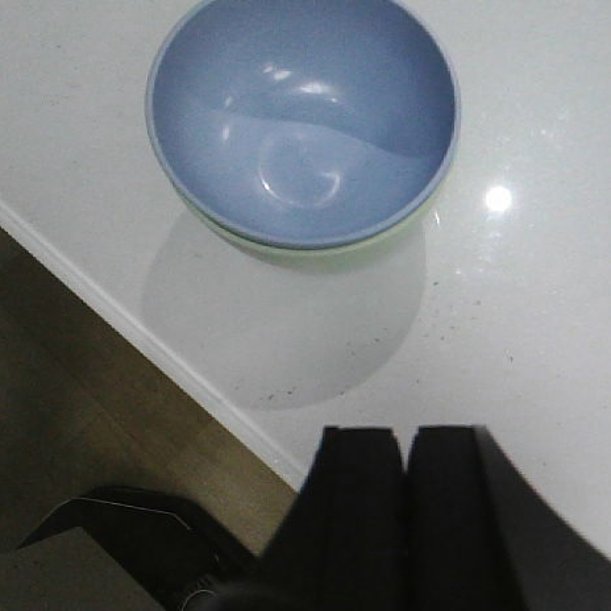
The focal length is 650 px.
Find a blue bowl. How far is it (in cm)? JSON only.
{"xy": [302, 117], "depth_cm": 34.2}
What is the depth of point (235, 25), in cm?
30.6
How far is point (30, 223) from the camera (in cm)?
34.2
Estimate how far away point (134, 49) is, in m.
0.389
